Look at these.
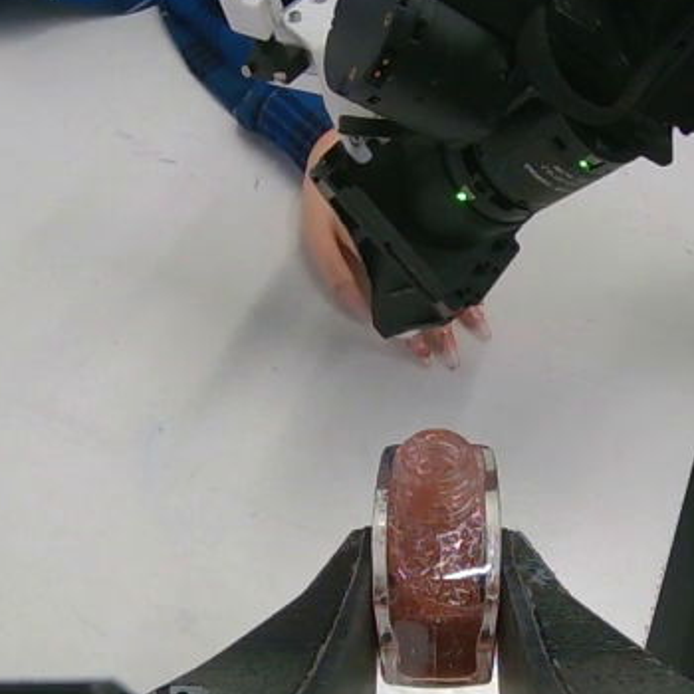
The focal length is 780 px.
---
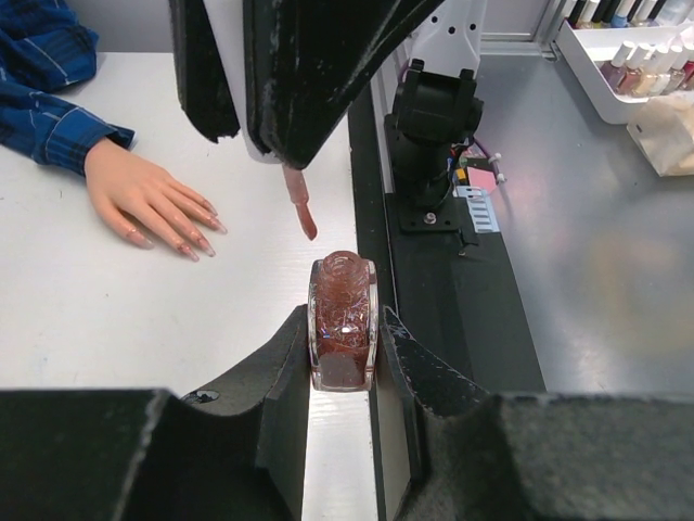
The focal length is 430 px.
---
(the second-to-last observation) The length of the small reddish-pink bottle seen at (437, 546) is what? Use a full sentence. Lengthwise, the small reddish-pink bottle seen at (437, 546) comes in at around 46 millimetres.
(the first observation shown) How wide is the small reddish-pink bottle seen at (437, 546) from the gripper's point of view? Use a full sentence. To fit around the small reddish-pink bottle seen at (437, 546), the fingers should spread 20 millimetres.
